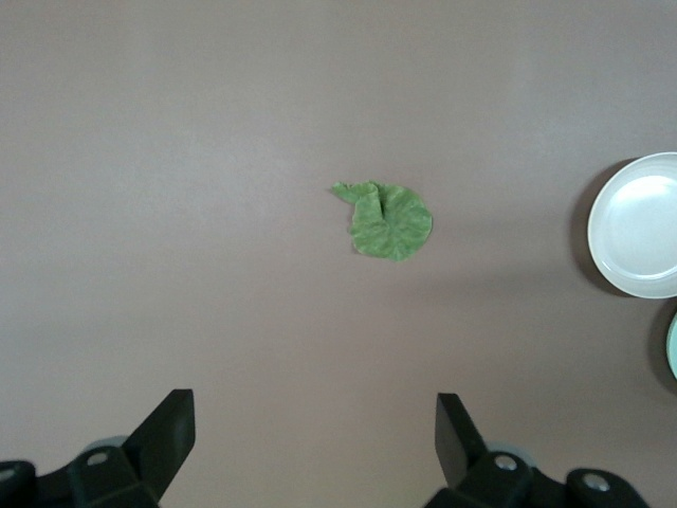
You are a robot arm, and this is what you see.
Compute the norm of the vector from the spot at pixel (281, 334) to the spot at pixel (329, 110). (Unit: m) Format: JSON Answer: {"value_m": 0.331}
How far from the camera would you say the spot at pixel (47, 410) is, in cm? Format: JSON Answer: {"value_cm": 64.6}
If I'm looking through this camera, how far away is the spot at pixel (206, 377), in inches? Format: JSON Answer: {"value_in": 24.8}
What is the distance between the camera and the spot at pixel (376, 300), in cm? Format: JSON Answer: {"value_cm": 60.4}
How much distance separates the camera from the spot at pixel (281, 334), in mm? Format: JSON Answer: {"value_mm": 616}
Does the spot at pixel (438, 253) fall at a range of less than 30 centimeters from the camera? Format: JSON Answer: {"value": false}
